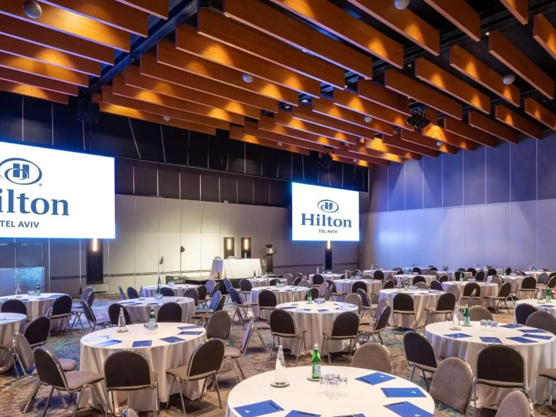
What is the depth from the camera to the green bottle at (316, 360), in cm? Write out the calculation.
Opposite edges: (316, 344), (316, 380)
Physical span parallel to the image plane ≈ 27.5 cm
Apparent span = 380 - 344 = 36 px
Focal length ≈ 450 px
Depth = focal length * physical span / apparent span = 450 * 27.5 / 36 = 343.8 cm
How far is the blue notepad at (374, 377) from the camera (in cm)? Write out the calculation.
Opposite edges: (355, 379), (393, 377)
Physical span parallel to the image plane ≈ 29.7 cm
Apparent span = sqrt((393 - 355)^2 + (379 - 377)^2) = 38 px
Depth = focal length * physical span / apparent span = 450 * 29.7 / 38 = 351.7 cm
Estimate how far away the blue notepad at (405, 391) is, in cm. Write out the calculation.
Opposite edges: (382, 392), (422, 392)
Physical span parallel to the image plane ≈ 28.2 cm
Apparent span = 422 - 382 = 40 px
Depth = focal length * physical span / apparent span = 450 * 28.2 / 40 = 317.2 cm
